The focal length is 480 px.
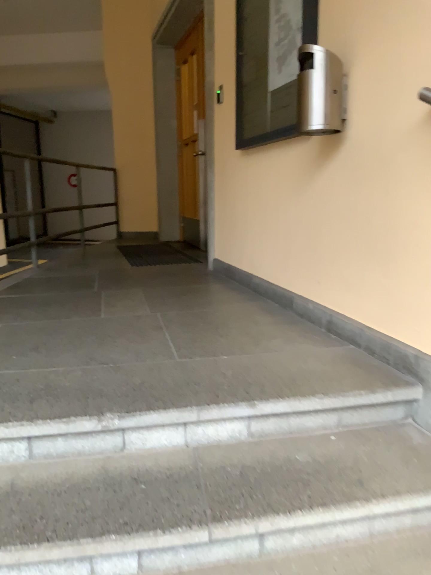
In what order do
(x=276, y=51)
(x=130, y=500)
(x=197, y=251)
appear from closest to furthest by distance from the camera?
(x=130, y=500), (x=276, y=51), (x=197, y=251)

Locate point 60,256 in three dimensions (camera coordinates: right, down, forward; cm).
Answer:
(-150, -24, 468)

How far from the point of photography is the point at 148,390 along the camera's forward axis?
157cm

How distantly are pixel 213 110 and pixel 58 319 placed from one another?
2068mm

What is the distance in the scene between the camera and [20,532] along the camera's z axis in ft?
3.71

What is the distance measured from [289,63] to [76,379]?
1.78m

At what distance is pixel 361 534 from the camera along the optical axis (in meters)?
1.25

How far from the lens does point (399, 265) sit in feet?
5.55

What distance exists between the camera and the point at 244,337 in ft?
6.91

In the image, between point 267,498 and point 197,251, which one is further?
point 197,251

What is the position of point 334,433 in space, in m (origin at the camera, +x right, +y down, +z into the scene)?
(0.38, 0.49, 1.53)

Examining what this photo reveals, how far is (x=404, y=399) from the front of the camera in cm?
155

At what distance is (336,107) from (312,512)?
1438 mm

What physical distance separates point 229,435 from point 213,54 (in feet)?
9.73

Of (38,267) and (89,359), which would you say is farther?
(38,267)

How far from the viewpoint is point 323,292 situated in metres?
2.25

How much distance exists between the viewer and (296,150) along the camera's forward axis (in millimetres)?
2432

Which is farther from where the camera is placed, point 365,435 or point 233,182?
point 233,182

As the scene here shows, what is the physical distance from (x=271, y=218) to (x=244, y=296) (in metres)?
0.50

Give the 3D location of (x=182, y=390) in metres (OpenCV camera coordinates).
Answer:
(-0.11, 0.36, 1.56)

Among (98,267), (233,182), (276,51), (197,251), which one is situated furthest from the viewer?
(197,251)

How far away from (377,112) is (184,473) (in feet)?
4.60

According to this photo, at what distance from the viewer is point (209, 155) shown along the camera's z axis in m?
3.73
